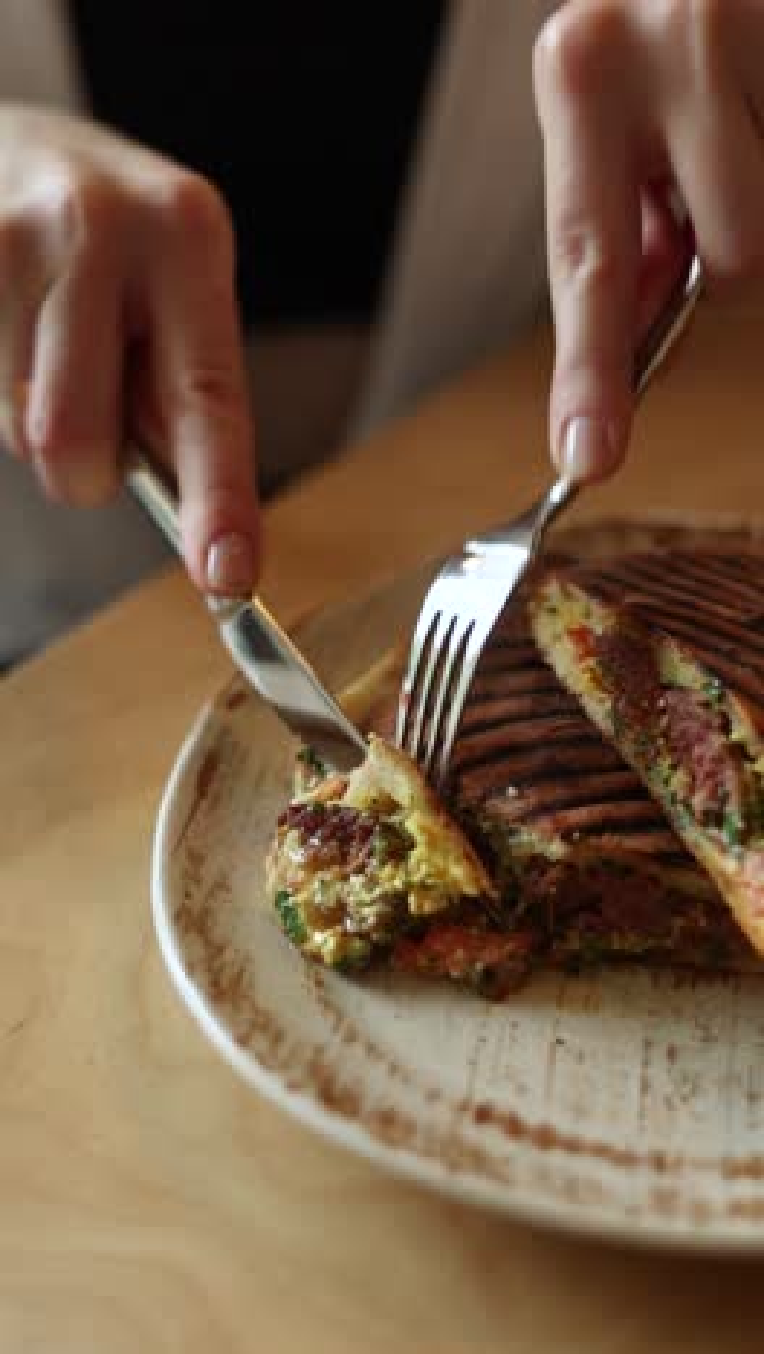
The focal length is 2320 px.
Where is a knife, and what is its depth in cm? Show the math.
Location: (259, 640)
Endpoints: (128, 461), (351, 768)
Span in the image = √((351 − 128)² + (768 − 461)²) = 379 px
Physical span ≈ 10.4 cm
Distance from the camera = focal length × physical span ÷ span in the image = 2320 × 10.4 ÷ 379 = 63.7 cm
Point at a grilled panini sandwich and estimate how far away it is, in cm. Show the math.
Location: (577, 828)
Endpoints: (476, 681), (681, 964)
Span in the image = √((681 − 476)² + (964 − 681)²) = 349 px
Physical span ≈ 8.9 cm
Distance from the camera = focal length × physical span ÷ span in the image = 2320 × 8.9 ÷ 349 = 59.2 cm
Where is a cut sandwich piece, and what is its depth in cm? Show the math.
Location: (386, 878)
Endpoints: (293, 799), (513, 985)
Span in the image = √((513 − 293)² + (985 − 799)²) = 288 px
Physical span ≈ 7.2 cm
Distance from the camera = focal length × physical span ÷ span in the image = 2320 × 7.2 ÷ 288 = 58.0 cm
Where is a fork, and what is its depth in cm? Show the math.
Location: (496, 582)
Endpoints: (397, 739), (693, 258)
Span in the image = √((693 − 397)² + (739 − 258)²) = 565 px
Physical span ≈ 15.1 cm
Distance from the camera = focal length × physical span ÷ span in the image = 2320 × 15.1 ÷ 565 = 62.0 cm
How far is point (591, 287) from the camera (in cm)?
61.0
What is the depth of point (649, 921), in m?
0.58
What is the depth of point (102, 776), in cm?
68.2
